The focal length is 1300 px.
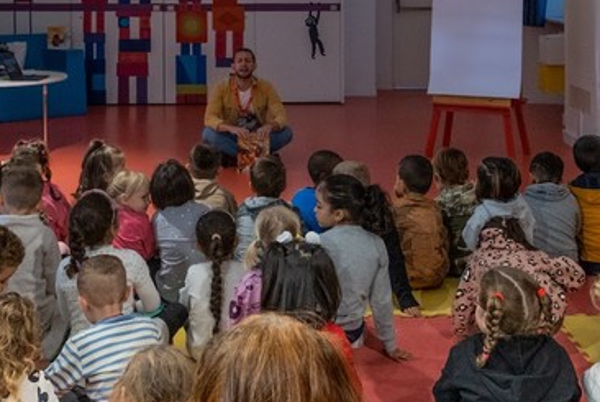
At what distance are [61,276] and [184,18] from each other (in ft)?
29.5

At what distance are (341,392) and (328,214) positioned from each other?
328cm

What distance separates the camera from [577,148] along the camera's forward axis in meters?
6.00

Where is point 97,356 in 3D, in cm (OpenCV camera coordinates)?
(-57, 44, 368)

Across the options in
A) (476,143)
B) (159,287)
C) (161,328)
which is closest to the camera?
(161,328)

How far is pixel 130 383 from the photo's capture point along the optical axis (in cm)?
283

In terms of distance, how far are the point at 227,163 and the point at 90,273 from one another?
5.36 meters

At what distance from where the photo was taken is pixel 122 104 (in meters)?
13.4

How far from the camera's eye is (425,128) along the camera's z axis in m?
11.1

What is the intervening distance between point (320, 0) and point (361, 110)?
4.66ft

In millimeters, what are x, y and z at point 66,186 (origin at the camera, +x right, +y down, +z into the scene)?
(-1495, -95, 8365)

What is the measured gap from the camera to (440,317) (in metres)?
5.45

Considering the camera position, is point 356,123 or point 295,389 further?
point 356,123

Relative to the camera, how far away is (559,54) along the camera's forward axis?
38.6 feet

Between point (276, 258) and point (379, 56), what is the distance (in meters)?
10.7

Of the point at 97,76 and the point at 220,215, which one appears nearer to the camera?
the point at 220,215

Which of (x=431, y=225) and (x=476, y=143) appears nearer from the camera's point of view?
(x=431, y=225)

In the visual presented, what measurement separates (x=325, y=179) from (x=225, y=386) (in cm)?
341

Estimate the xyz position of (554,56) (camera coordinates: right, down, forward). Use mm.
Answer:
(2334, -1320, 11856)

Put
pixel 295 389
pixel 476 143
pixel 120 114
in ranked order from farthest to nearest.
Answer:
pixel 120 114, pixel 476 143, pixel 295 389

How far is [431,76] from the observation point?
31.2 feet

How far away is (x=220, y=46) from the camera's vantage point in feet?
43.9

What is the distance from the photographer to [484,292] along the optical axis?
3512 millimetres
